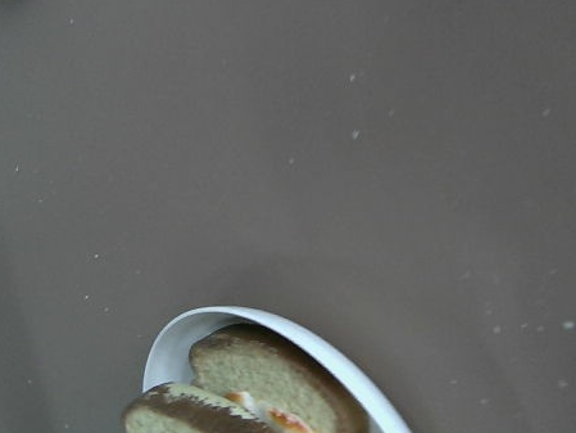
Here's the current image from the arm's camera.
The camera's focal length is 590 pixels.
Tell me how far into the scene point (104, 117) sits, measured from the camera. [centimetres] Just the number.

35.0

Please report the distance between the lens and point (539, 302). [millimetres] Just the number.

204

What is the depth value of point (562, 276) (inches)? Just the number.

7.7

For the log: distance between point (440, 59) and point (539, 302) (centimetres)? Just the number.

9.0

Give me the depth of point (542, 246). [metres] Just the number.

0.198

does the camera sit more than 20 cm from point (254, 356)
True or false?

true

